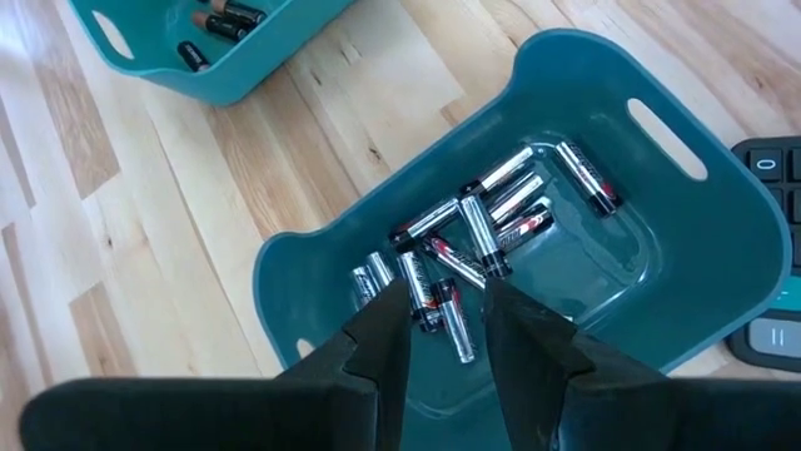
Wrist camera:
Q: Tell me which way, left or right, the TCP should go for the calculator.
A: right
Q: Are my fingertips within 0.08 metres of the small battery at column 446, row 292?
A: no
Q: Exercise: find the lateral displacement from the fingertips to the teal tray at column 648, row 271.
A: right 0.121 metres
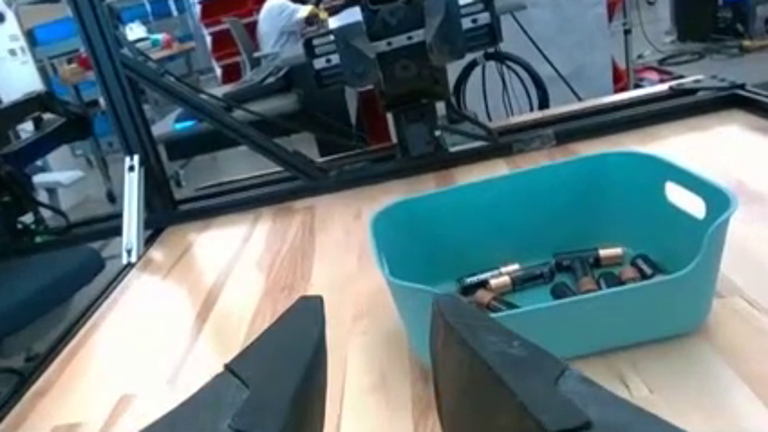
Q: Tell me which way, left or right, the TCP should go for the teal tray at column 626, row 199.
A: right
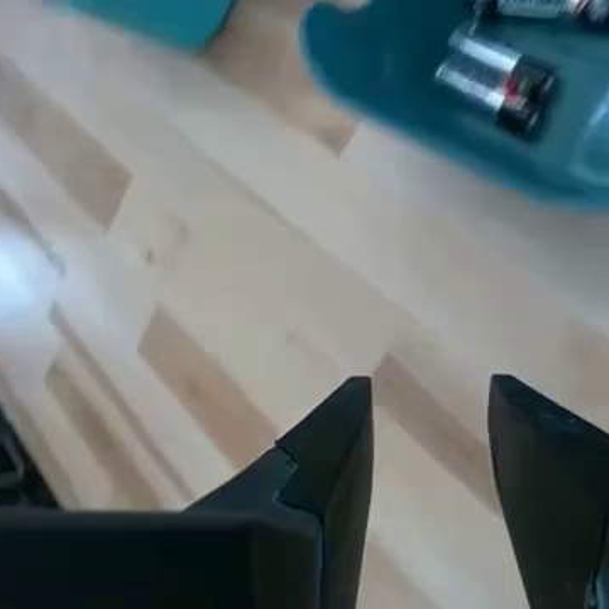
Q: Tell me which way, left or right, the TCP should go for the battery at column 471, row 76.
A: right
